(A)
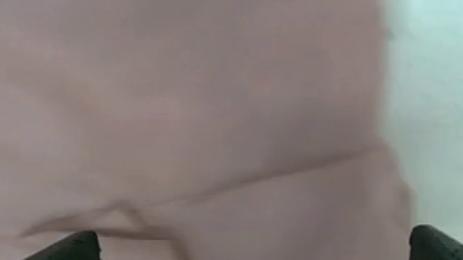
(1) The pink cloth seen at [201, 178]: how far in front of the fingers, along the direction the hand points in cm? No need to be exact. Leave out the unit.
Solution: 8
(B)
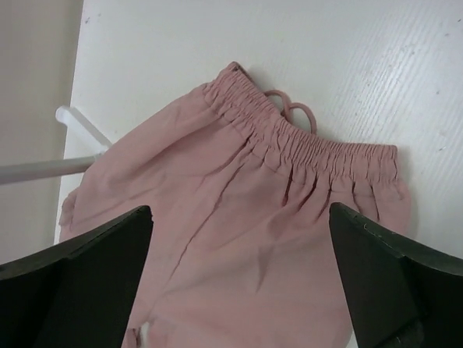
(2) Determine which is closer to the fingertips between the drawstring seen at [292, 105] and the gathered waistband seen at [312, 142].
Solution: gathered waistband
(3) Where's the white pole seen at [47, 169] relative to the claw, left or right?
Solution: left
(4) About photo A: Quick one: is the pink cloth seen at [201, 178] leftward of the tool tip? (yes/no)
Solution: yes
